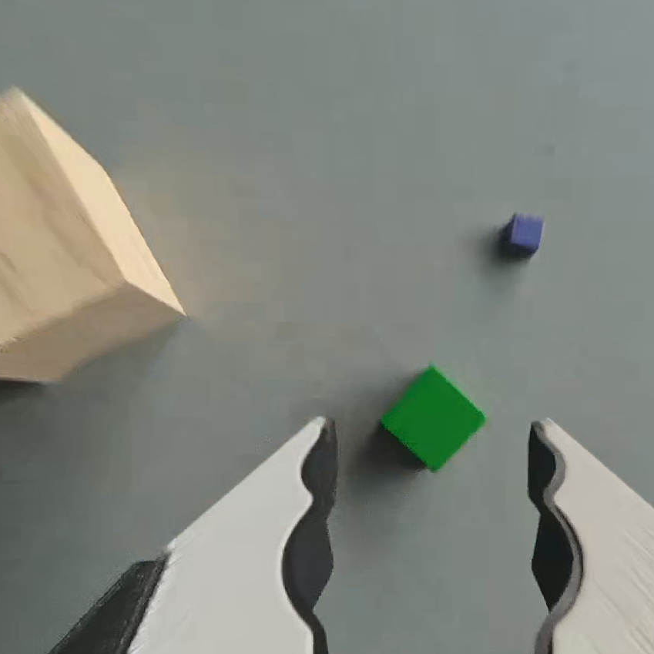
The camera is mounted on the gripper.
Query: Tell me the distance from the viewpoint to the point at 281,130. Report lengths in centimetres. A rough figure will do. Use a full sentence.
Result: Looking through the camera, the point at 281,130 is about 23 centimetres away.
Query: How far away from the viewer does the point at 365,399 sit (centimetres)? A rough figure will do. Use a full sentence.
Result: The depth of the point at 365,399 is 22 centimetres.
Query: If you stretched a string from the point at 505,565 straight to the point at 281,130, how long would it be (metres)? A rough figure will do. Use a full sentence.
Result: The distance of the point at 505,565 from the point at 281,130 is about 0.17 metres.
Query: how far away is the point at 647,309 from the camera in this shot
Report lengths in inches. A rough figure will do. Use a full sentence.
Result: The range from the camera to the point at 647,309 is 8 inches.
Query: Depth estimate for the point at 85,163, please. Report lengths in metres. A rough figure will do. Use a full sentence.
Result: The point at 85,163 has a depth from the camera of 0.21 metres.
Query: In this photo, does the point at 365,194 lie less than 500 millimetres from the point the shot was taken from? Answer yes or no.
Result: Yes
